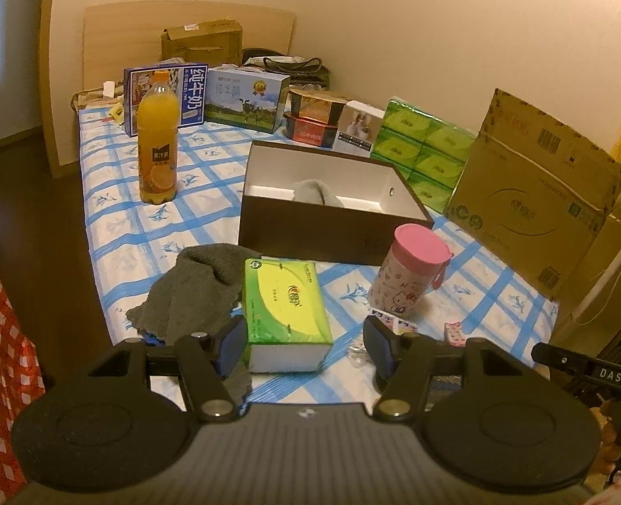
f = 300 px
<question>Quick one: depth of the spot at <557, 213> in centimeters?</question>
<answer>53.7</answer>
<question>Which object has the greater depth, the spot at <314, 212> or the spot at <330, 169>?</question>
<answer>spot at <330, 169></answer>
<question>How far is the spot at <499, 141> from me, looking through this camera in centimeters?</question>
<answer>61.1</answer>
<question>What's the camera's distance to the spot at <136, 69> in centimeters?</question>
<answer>67.6</answer>
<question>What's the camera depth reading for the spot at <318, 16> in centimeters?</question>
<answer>147.7</answer>
